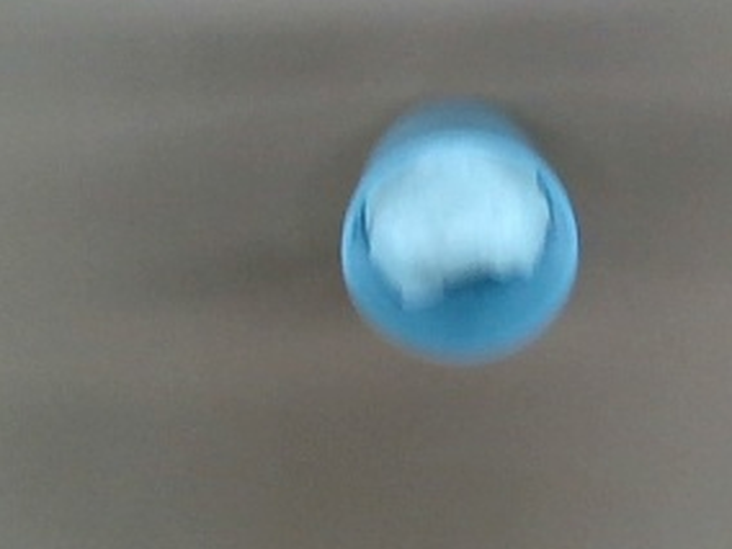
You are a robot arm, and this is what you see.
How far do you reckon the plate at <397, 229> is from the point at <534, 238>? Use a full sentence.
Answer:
I don't see any plate in this image.
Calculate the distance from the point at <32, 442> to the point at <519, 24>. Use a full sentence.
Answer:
The straight-line distance between the point at <32, 442> and the point at <519, 24> is 11.8 in.
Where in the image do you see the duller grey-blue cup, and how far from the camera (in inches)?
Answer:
<460, 233>, 15.1 in
